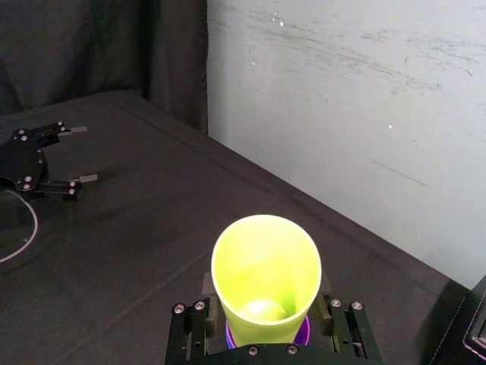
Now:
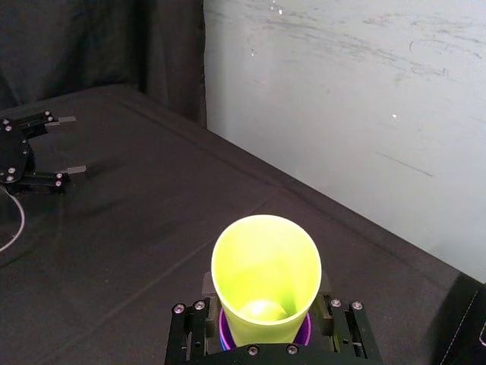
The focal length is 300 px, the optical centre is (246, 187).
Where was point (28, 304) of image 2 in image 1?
[41, 306]
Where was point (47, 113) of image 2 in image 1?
[60, 123]
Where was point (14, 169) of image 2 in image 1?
[30, 178]
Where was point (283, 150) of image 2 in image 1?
[282, 157]
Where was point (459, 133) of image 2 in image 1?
[451, 145]
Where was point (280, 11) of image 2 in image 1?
[281, 23]
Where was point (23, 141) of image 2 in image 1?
[38, 150]
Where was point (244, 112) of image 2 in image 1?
[245, 119]
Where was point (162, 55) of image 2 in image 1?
[166, 62]
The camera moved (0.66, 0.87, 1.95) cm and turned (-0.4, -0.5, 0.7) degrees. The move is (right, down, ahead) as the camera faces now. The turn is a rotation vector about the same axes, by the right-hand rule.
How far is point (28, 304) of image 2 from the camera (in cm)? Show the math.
In image 1: (41, 306)
Lens distortion: small
Without the rotation = (41, 306) rotated by (0.4, 0.5, -0.7) degrees = (47, 305)
Disparity in x = 47 - 28 = 19 px
Pixels from centre = 47 - 246 = -199 px
Depth = (focal length * move right - pixels from centre * move ahead) / disparity = (300 * 0.66 - (-199) * 1.95) / 19 = (198 - (-388.05)) / 19 = 586.05 / 19 = 30.8 cm
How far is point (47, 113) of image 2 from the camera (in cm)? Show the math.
In image 1: (60, 123)
Lens distortion: small
Without the rotation = (60, 123) rotated by (0.4, 0.5, -0.7) degrees = (63, 123)
Disparity in x = 63 - 47 = 16 px
Pixels from centre = 63 - 246 = -183 px
Depth = (focal length * move right - pixels from centre * move ahead) / disparity = (300 * 0.66 - (-183) * 1.95) / 16 = (198 - (-356.85)) / 16 = 554.85 / 16 = 34.7 cm
